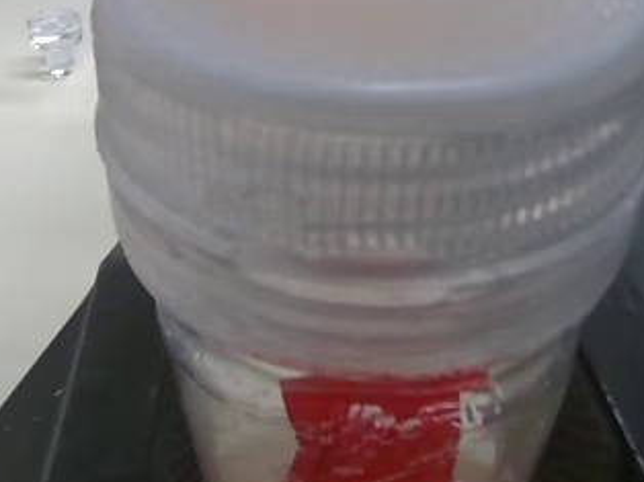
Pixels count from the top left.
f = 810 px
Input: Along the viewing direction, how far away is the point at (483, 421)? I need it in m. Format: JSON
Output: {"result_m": 0.060}
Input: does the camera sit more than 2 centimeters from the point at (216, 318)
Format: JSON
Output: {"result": true}
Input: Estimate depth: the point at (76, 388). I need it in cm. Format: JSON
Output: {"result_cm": 6.0}
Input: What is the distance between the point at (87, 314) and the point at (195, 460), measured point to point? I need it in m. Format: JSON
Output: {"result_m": 0.015}
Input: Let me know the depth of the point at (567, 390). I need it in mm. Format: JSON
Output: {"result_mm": 65}
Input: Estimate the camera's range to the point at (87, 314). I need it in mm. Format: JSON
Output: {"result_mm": 67}
